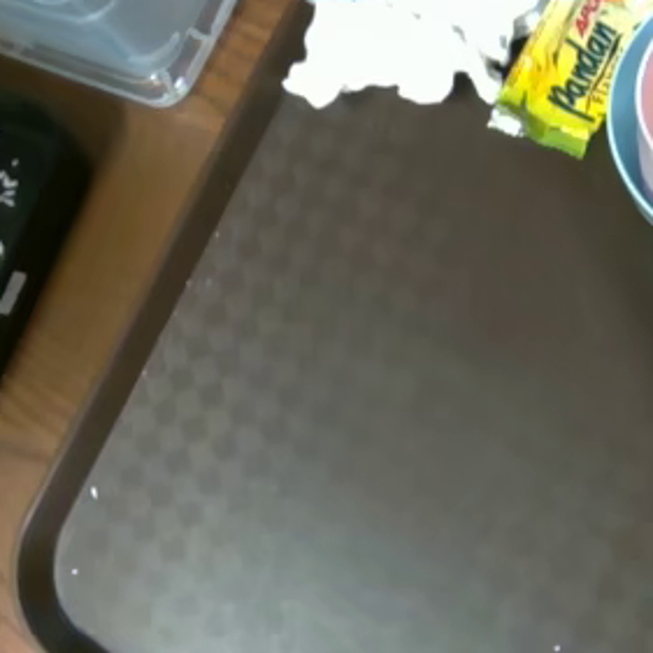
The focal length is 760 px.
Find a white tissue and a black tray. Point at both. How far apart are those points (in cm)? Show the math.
White tissue: at (421, 31), depth ≈ 33.7 cm
Black tray: at (442, 391), depth ≈ 32.7 cm
Offset in the image plane ≈ 16.0 cm
Depth offset = 33.7 − 32.7 = 1.0 cm
Straight-line distance = √(offset in the image plane² + depth offset²) = √(16.0² + 1.0²) = 16.0 cm
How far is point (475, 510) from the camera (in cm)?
31.4
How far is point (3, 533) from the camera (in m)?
0.383
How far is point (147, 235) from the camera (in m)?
0.389
